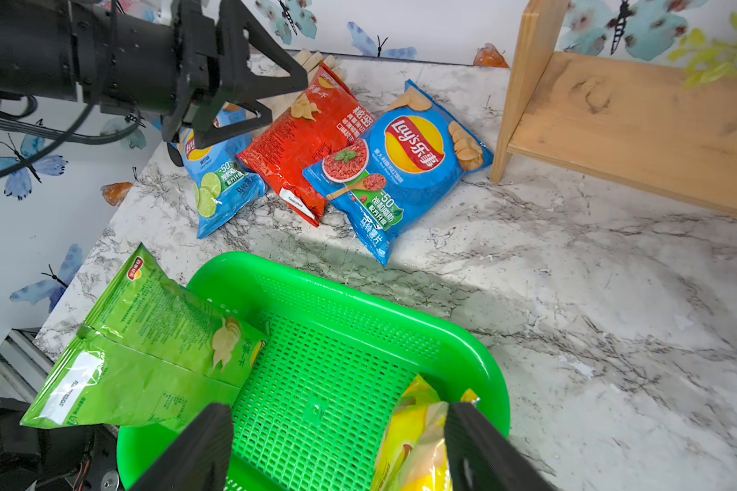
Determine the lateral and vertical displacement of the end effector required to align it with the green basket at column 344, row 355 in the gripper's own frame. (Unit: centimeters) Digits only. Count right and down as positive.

1.7, 21.2

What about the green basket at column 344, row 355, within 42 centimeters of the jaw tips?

yep

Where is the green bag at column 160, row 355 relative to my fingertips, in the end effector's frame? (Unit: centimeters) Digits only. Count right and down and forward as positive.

-17.0, 14.3, 17.0

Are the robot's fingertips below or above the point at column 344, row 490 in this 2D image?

above

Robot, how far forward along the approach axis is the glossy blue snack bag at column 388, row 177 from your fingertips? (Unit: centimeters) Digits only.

33.8

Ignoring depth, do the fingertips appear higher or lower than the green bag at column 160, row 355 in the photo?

lower

